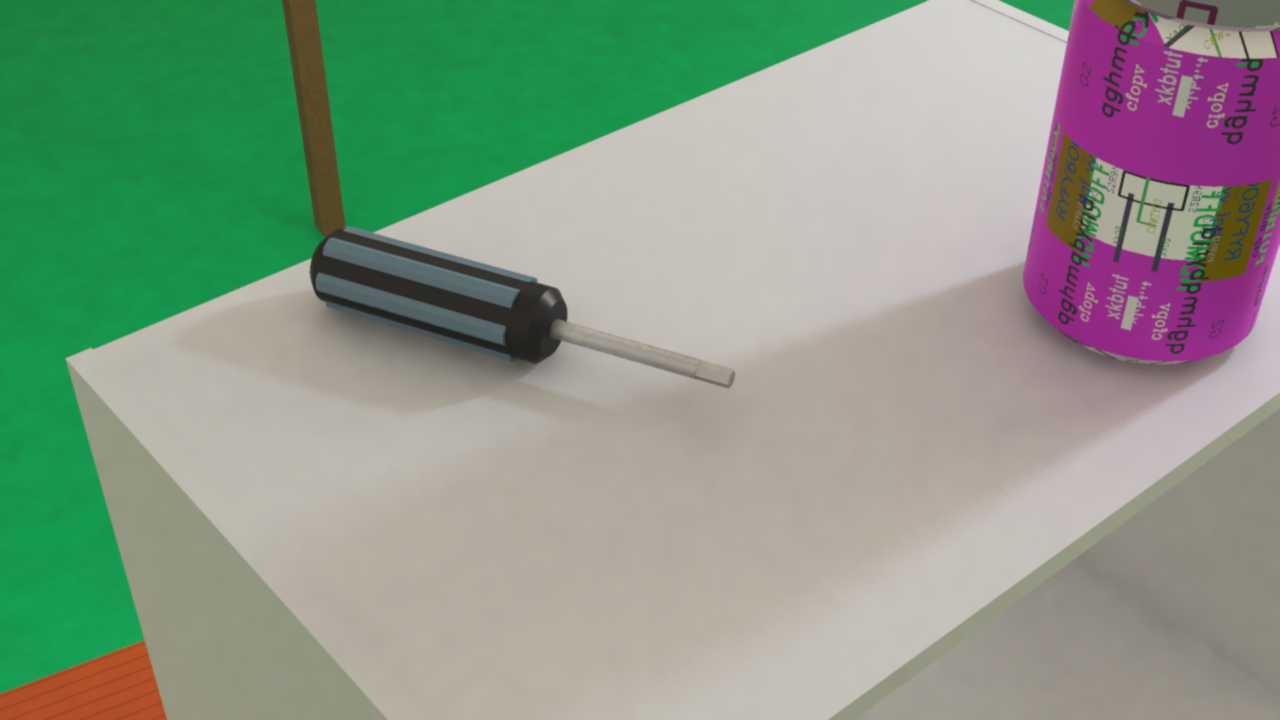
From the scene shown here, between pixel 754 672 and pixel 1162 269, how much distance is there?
0.548 ft

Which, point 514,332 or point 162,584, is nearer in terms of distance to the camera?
point 514,332

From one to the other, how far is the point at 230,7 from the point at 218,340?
340.5cm

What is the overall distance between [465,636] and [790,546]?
0.086 meters

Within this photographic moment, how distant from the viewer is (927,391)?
45.6cm

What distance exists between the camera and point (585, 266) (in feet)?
1.654

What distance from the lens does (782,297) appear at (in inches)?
19.35

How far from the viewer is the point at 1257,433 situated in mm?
631

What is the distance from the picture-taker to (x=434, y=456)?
43.3cm

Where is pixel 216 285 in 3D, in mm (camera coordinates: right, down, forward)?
(-752, -132, 2810)

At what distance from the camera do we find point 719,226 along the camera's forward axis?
0.523 m

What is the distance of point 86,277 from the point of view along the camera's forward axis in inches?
111.31

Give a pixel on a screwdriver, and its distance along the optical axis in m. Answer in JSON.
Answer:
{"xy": [469, 304], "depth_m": 0.455}

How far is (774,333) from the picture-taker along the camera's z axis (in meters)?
0.477

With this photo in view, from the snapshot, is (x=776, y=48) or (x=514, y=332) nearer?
(x=514, y=332)

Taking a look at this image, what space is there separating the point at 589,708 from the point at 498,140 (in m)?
2.905

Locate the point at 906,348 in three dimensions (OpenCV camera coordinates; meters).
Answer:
(0.079, -0.003, 0.472)
